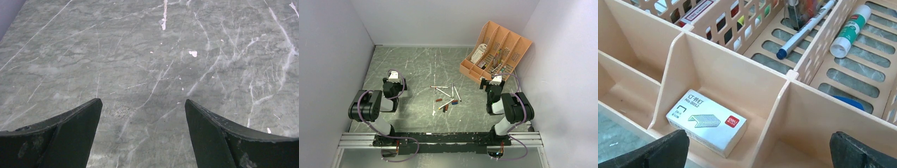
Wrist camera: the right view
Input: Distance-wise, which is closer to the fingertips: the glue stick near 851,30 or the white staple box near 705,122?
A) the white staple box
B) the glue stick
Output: A
